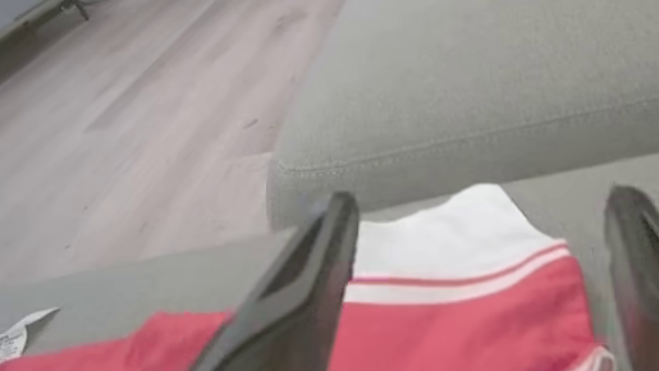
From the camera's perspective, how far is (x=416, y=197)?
0.542 meters

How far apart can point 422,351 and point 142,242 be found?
1076 mm

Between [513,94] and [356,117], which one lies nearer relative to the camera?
[513,94]

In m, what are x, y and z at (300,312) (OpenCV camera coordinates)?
(-0.004, 0.017, 0.088)

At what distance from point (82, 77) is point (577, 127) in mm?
2150

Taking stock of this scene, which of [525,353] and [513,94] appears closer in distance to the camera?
[525,353]

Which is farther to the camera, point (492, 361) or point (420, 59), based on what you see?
point (420, 59)

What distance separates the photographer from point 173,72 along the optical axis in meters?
2.054

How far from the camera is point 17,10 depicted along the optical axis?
2739mm

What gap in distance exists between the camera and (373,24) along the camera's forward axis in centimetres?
72.0

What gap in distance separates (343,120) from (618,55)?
0.252 metres

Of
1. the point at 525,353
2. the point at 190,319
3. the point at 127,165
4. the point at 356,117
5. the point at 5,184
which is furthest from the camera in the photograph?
the point at 5,184

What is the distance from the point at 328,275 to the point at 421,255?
251 mm

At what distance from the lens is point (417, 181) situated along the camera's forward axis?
0.540 meters

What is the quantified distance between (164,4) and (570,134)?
259.0 centimetres

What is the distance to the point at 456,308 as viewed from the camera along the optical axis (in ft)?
0.952

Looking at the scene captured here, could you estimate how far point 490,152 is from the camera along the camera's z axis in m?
0.512

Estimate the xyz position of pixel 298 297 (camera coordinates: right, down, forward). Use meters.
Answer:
(-0.004, 0.015, 0.089)

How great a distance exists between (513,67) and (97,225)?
1100 mm

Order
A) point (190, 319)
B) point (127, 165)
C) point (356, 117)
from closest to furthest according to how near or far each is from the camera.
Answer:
point (190, 319)
point (356, 117)
point (127, 165)

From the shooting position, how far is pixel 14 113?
228.5 centimetres

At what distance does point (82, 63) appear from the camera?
2.522 m

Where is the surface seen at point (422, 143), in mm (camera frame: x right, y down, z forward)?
(80, -36, 539)
